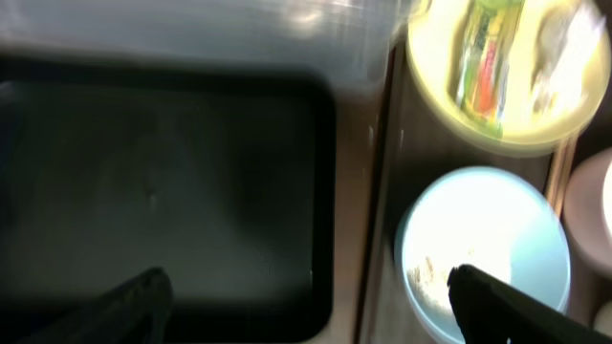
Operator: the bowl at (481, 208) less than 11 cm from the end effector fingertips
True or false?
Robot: false
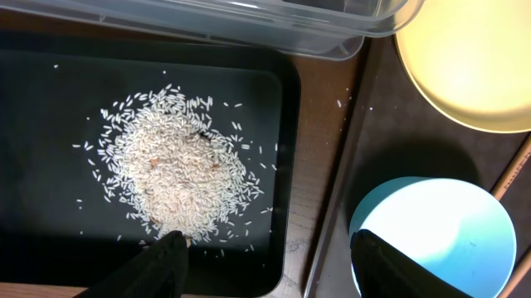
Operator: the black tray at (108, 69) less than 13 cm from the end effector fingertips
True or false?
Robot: false
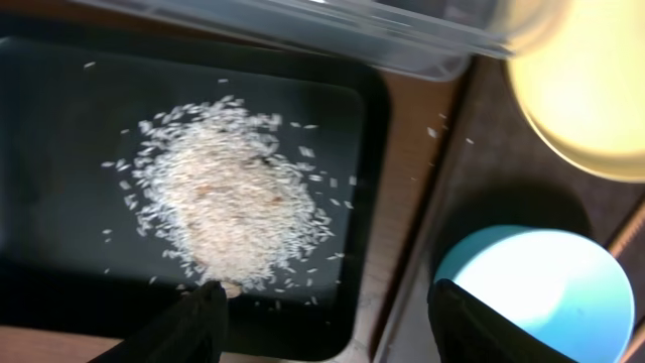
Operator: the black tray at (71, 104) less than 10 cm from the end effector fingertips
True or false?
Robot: false
